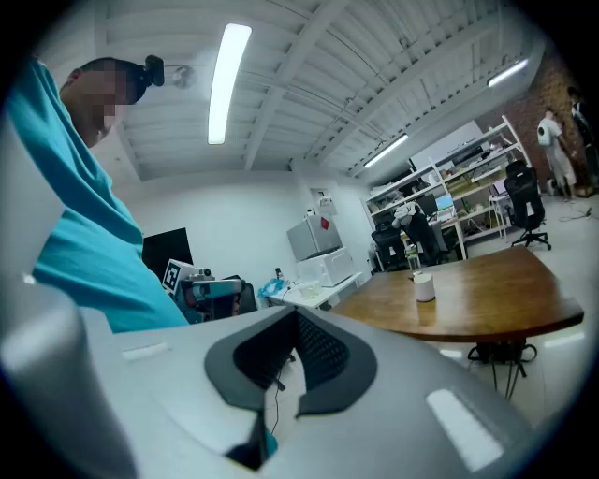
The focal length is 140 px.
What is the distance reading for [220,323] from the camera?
7.1 cm

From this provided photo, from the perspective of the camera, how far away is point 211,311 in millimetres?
236
